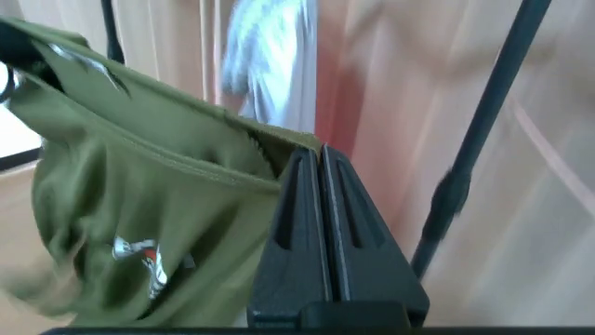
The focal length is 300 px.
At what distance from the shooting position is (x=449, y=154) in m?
0.54

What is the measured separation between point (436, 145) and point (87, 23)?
92.0cm

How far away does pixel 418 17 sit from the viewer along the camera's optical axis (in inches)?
18.56

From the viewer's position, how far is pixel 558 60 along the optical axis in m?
0.41

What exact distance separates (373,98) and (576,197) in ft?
1.20

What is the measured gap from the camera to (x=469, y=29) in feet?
1.45

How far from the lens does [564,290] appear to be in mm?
561

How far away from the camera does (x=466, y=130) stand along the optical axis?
50.8cm

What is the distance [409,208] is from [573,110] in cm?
30.6

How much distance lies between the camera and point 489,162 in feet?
1.67

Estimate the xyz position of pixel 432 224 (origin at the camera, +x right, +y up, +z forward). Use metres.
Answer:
(0.192, -0.079, 0.421)

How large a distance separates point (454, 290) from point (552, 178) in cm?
31.7

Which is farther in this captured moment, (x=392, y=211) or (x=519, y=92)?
(x=392, y=211)

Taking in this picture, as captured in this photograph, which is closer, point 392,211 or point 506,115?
point 506,115

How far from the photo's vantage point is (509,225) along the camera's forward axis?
1.784 ft

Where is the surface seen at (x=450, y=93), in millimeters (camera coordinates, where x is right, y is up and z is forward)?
(255, 123, 494)

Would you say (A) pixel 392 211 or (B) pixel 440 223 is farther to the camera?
(A) pixel 392 211

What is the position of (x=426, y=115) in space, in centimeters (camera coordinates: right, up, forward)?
(22.9, 9.1, 52.8)

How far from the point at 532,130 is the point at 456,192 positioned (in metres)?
0.19

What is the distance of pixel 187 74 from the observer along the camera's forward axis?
743 mm

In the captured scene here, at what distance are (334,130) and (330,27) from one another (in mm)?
199
